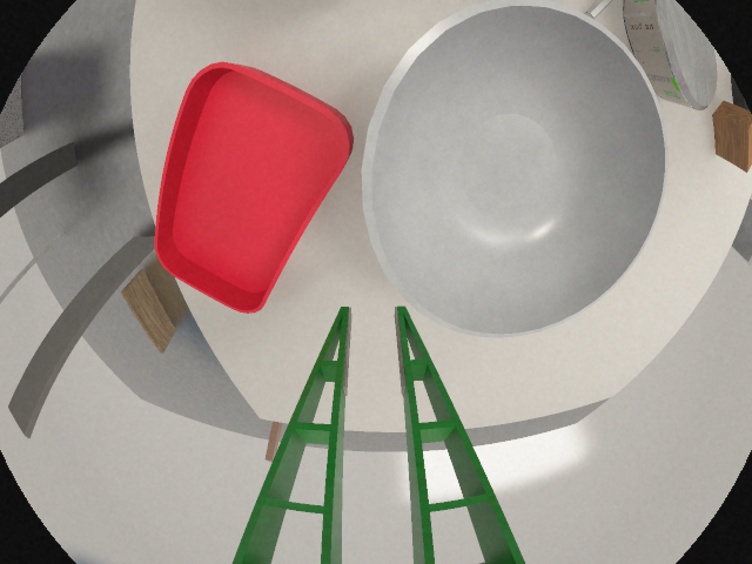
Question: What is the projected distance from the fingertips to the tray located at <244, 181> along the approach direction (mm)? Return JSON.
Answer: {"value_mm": 47}

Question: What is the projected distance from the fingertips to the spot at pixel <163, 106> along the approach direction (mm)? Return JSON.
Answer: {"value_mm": 50}

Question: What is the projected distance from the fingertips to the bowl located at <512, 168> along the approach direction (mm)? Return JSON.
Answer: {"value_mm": 43}

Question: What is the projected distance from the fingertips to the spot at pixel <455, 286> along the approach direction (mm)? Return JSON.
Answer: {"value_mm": 20}

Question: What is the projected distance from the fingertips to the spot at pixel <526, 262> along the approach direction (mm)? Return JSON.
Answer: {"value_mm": 32}

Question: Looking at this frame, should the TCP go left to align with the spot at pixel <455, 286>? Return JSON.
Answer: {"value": false}

